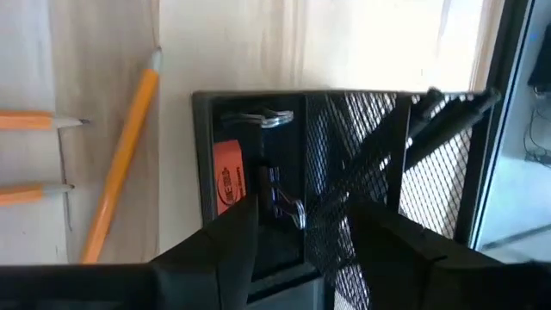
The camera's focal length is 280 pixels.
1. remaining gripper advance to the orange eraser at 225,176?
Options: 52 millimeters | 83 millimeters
52 millimeters
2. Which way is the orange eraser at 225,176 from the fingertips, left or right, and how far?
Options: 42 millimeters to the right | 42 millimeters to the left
42 millimeters to the left
